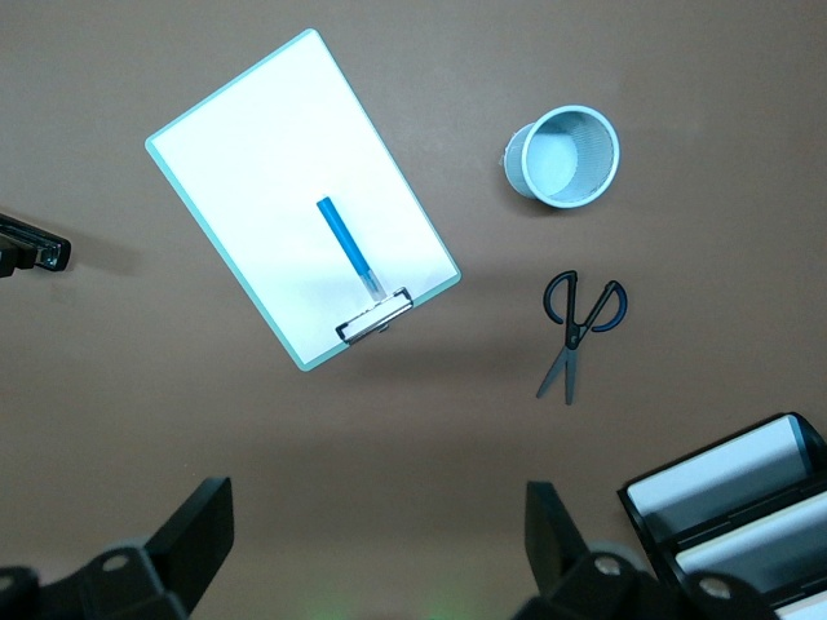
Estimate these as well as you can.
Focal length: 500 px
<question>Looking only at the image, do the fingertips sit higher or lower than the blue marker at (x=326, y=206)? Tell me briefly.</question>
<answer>The fingertips are lower in the image.</answer>
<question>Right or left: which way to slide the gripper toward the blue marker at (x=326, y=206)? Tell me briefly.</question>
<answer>The blue marker at (x=326, y=206)? left.</answer>
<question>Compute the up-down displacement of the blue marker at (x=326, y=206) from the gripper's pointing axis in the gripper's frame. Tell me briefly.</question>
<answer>13.0cm up in the wrist view.</answer>
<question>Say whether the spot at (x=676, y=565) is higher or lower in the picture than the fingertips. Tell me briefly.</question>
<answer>The spot at (x=676, y=565) is lower in the picture.</answer>
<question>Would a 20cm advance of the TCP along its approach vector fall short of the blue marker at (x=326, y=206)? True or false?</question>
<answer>True</answer>
